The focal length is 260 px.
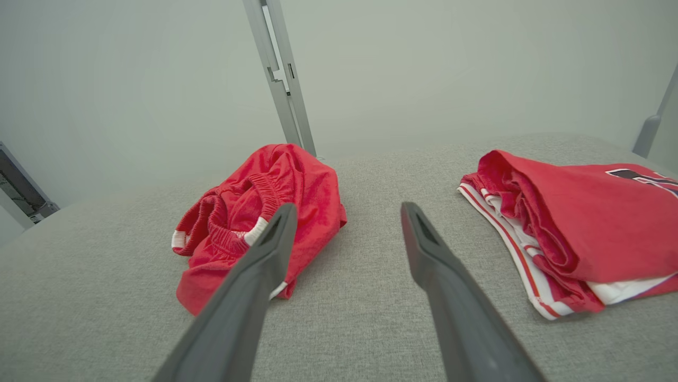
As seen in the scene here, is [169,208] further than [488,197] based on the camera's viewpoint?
Yes

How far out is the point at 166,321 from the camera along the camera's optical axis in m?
0.23

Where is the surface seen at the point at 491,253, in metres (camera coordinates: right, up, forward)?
(0.137, -0.056, 0.227)

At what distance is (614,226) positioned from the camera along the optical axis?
198 millimetres

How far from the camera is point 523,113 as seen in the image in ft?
2.23

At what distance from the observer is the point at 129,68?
0.69m

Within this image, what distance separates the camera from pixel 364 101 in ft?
2.27

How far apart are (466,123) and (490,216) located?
532 millimetres

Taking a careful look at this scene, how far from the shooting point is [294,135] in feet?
2.50

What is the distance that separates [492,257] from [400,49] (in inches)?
22.06

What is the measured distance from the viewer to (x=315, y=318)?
0.21 meters

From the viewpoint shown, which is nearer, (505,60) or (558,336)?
(558,336)

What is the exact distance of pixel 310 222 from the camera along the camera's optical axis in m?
0.24

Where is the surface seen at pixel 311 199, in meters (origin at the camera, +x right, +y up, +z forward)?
(-0.025, -0.010, 0.256)

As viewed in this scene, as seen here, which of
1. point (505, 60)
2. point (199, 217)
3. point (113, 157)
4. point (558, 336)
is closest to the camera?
point (558, 336)

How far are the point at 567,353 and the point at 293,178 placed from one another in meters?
0.24

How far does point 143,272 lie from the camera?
285 mm

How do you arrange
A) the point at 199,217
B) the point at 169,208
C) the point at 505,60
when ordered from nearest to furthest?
the point at 199,217
the point at 169,208
the point at 505,60

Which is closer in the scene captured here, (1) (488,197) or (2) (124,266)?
(1) (488,197)

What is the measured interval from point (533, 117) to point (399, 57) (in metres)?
0.40

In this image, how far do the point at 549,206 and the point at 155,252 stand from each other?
402 millimetres

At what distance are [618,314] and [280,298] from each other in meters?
0.25

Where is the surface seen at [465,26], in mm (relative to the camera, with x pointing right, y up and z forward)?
(298, 374, 587)
